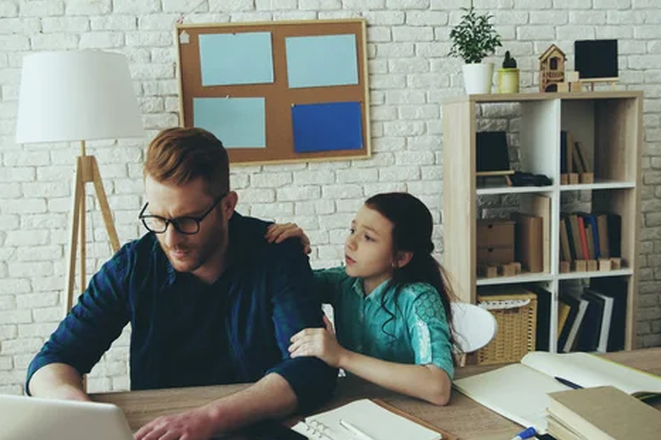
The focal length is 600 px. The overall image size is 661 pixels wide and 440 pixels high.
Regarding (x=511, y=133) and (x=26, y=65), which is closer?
(x=26, y=65)

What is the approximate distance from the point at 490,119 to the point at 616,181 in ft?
2.32

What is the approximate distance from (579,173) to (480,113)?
60cm

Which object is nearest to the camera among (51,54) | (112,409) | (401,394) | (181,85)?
(112,409)

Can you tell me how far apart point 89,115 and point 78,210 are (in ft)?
1.46

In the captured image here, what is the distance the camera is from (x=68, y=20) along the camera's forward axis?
114 inches

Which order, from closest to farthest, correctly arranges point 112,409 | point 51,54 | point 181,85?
point 112,409, point 51,54, point 181,85

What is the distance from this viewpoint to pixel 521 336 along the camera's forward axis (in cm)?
301

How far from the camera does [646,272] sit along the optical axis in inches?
137

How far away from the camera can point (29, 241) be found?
9.81 feet

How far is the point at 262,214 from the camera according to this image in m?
3.14

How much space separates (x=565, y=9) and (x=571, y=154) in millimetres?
851

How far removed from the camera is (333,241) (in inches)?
126

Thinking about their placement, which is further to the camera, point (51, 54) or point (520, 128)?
point (520, 128)

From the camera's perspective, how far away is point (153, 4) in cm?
294

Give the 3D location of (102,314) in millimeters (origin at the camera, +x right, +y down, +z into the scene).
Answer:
(-595, 247, 1575)

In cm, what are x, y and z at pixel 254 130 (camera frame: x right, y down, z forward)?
(-39, -46, 307)

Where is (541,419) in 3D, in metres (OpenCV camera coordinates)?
(0.44, 0.41, 1.25)

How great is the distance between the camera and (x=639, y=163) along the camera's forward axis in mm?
2925

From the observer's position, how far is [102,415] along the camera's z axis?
0.91 metres

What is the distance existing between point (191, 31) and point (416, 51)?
1.16 metres

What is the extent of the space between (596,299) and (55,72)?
276 cm
